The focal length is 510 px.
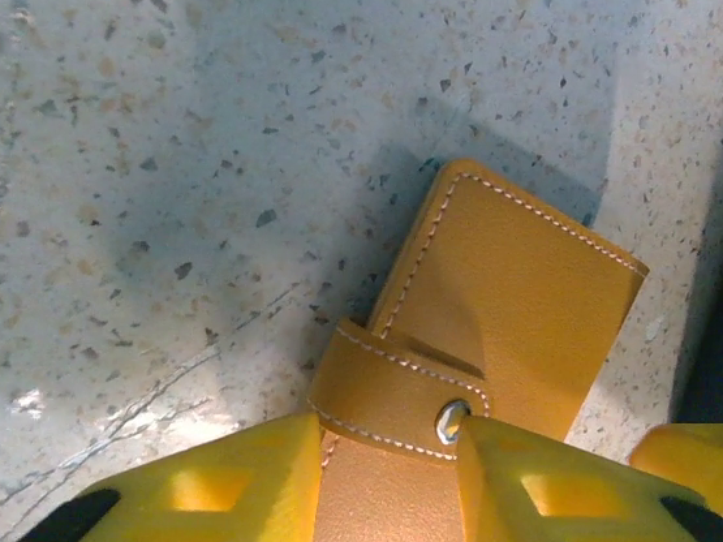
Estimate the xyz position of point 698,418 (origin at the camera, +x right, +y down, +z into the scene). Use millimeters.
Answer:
(135, 59, 197)

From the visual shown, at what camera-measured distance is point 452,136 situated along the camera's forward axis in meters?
0.12

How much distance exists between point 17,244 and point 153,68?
37 millimetres

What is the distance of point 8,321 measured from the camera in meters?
0.09

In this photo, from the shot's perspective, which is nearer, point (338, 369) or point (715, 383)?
point (338, 369)

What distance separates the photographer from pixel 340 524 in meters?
0.12

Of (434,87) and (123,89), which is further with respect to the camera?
(434,87)

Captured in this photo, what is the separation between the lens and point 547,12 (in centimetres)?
11.6

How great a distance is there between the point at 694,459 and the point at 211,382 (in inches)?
5.14

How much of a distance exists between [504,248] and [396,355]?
0.03 meters

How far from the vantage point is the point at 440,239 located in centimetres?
10.4

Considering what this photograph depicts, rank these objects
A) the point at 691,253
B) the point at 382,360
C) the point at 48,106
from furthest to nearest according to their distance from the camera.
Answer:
the point at 691,253, the point at 382,360, the point at 48,106

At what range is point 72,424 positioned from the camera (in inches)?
3.84

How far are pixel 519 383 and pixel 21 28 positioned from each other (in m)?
0.12

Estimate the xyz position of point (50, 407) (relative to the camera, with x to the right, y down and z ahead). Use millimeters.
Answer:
(-57, 25, 95)

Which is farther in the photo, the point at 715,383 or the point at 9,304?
the point at 715,383

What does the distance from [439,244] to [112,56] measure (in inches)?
2.66

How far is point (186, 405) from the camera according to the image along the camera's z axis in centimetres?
10.7

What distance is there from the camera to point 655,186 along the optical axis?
15.4 centimetres

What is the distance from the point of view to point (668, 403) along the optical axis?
7.85 inches

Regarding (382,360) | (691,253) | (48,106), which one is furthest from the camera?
(691,253)

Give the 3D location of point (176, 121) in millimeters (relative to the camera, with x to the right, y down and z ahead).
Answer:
(-32, -26, 89)

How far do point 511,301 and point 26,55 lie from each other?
0.331 feet
